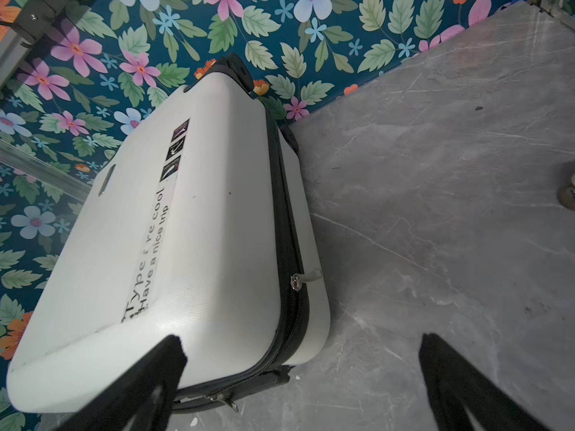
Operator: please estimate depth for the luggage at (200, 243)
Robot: 18.3 centimeters
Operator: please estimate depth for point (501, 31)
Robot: 36.7 centimeters
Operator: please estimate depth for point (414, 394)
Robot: 23.7 centimeters
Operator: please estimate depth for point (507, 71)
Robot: 33.0 centimeters
